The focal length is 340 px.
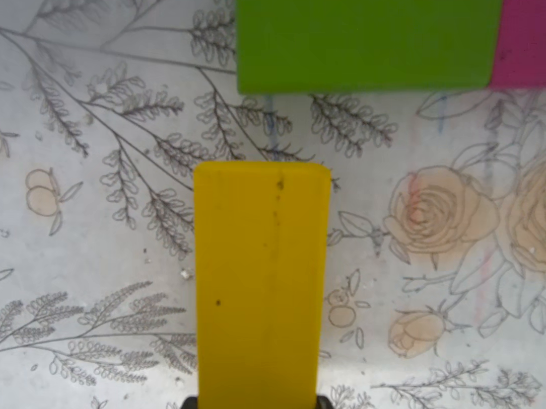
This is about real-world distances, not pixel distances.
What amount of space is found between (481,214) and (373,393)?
68 millimetres

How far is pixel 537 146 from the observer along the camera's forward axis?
104 mm

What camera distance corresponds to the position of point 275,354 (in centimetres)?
7.8

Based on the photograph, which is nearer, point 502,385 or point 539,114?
point 539,114

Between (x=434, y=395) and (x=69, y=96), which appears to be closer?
(x=69, y=96)

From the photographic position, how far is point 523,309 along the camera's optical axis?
0.12 m

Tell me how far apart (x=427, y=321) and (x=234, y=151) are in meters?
0.08

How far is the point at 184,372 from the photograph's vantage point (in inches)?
4.52

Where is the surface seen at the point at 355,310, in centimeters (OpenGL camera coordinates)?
(2.7, -3.3, -11.3)

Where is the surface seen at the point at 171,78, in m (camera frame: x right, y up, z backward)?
(-0.029, 0.032, -0.094)

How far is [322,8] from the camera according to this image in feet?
0.26

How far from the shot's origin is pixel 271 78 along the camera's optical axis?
0.08 meters

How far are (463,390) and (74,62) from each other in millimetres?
161

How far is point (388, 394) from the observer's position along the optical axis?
0.12 metres

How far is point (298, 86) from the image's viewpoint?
82 mm

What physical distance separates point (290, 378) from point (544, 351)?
99 millimetres

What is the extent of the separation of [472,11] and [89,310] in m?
0.13

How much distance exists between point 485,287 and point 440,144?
48 mm

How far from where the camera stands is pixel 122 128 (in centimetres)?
9.6

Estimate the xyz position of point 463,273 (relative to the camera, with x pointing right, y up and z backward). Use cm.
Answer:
(6.1, -2.1, -11.2)
